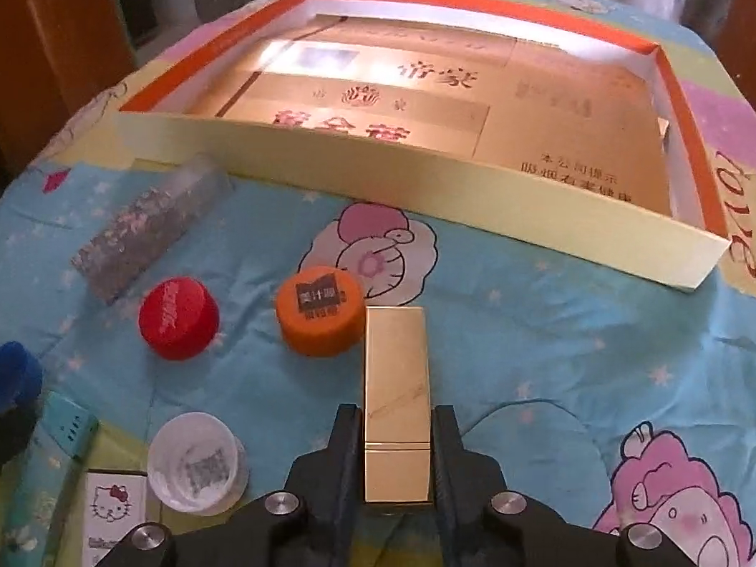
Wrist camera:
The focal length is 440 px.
Prompt: Measure the width of the gold bar at [397, 386] from the image. Answer in inches.
Response: 0.7 inches.

Prompt: Tell which is farther away: the orange cap at [321, 308] or the gold bar at [397, 386].
(1) the orange cap
(2) the gold bar
Response: 1

Prompt: How far is the pastel sheep-print cloth at [711, 415] from me, looking through this camera?
(1) 9.2 inches
(2) 2.7 inches
(3) 5.0 inches
Response: 3

